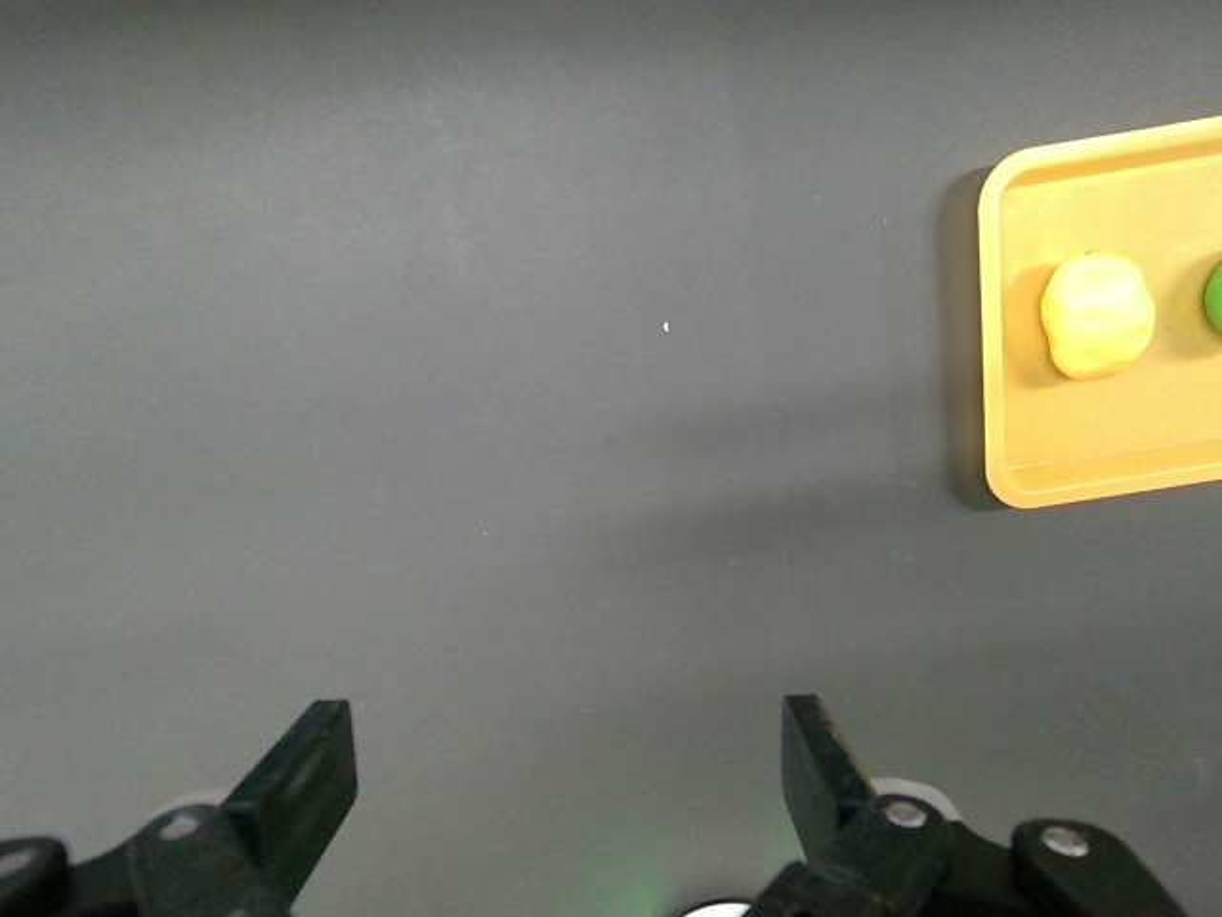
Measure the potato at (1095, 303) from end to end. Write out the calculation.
Physical size ~ 8.6 cm
Opposite edges: (1083, 254), (1113, 373)
Apparent size = sqrt((1113 - 1083)**2 + (373 - 254)**2) = 123 px
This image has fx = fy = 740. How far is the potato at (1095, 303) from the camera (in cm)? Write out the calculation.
Depth = focal length * physical size / apparent size = 740 * 8.6 / 123 = 51.7 cm
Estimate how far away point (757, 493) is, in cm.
59.2
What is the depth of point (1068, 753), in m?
0.655
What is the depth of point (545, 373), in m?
0.567
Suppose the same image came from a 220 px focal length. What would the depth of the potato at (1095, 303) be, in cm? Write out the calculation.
Depth = focal length * physical size / apparent size = 220 * 8.6 / 123 = 15.4 cm
